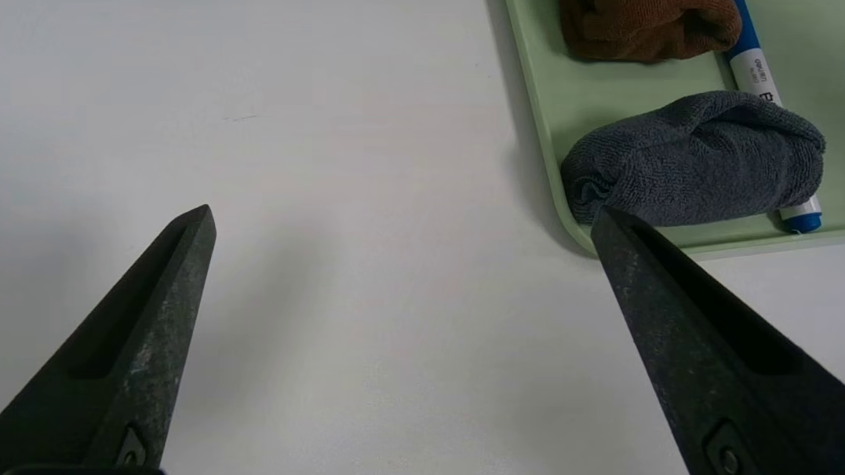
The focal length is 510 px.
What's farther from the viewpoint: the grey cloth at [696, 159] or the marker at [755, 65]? the marker
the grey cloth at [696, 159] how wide 5.9cm
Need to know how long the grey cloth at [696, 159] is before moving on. 12.2cm
